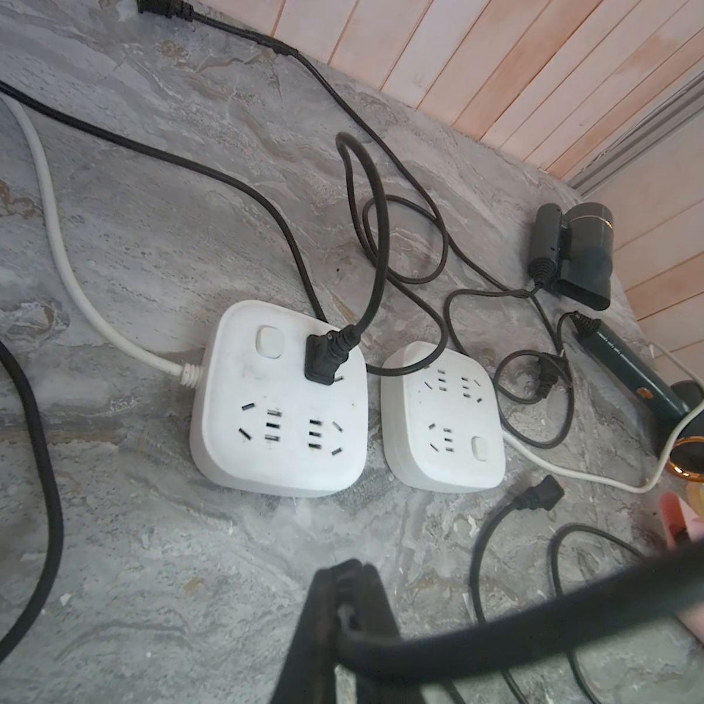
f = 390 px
The straight-line distance between the rounded white plastic strip @ (186, 372) and the white square power strip @ (280, 429) is 0.054 m.
The scene depth at the black plug @ (327, 348) is 0.214 m.
The physical width of the white square power strip @ (280, 429) comes out to 0.096 m.
